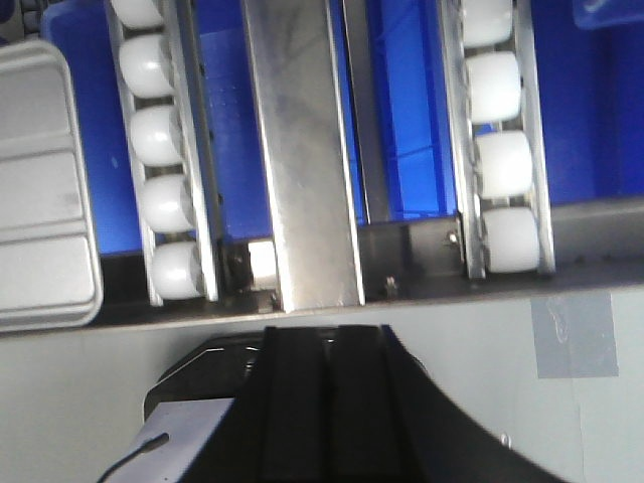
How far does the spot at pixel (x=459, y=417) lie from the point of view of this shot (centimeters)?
Approx. 8.0 cm
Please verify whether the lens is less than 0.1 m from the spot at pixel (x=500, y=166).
No
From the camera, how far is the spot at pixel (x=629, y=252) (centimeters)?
Approx. 25.4 cm
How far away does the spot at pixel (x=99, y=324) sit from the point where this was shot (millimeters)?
Approx. 254 mm
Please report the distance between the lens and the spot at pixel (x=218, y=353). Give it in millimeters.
Approx. 966 mm
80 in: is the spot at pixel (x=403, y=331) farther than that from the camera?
No
